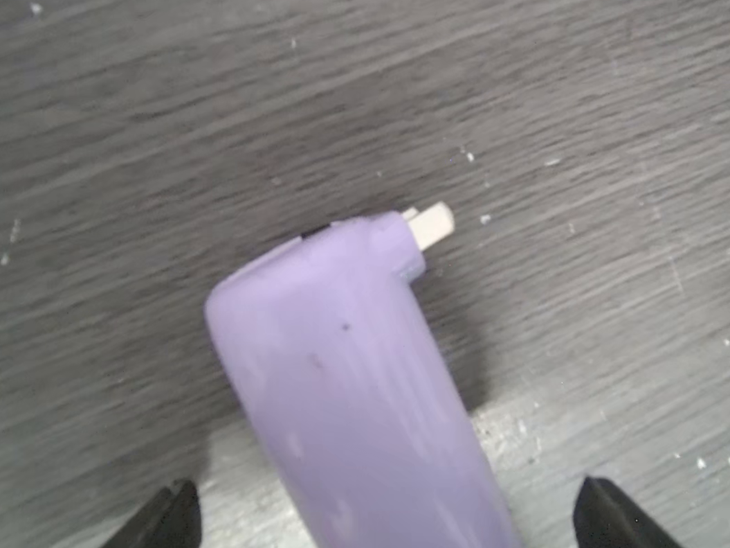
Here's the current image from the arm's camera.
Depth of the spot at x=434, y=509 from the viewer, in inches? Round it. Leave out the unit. 3
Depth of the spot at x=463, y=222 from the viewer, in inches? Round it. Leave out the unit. 4
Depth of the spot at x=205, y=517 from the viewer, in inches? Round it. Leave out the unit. 4
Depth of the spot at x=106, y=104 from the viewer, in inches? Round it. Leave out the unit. 4
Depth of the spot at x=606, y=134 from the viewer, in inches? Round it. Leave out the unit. 4
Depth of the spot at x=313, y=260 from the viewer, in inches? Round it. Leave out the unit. 3
